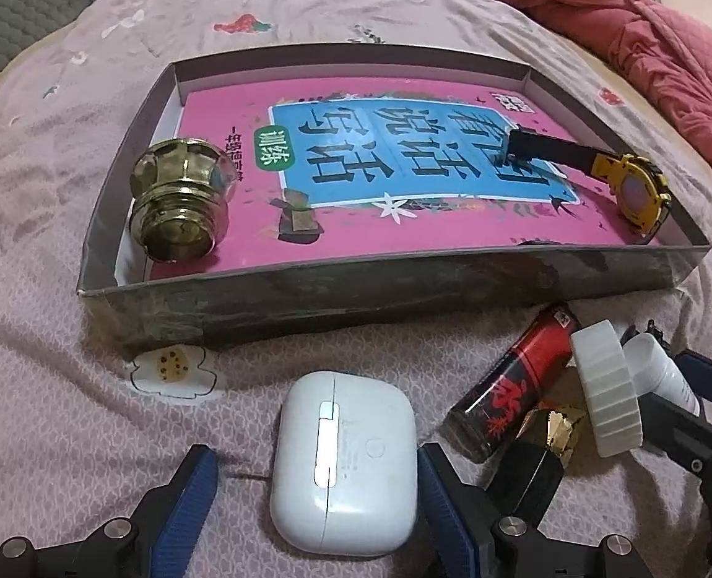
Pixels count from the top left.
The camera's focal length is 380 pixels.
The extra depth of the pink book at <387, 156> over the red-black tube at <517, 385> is 2.5 inches.
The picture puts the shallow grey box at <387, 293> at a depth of 4.8 inches.
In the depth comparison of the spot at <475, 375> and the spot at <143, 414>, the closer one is the spot at <143, 414>.
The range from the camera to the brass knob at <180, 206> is 4.6 inches.
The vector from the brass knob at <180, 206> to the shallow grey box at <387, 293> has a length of 2.9 inches.
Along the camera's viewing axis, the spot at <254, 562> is 3.3 inches out.
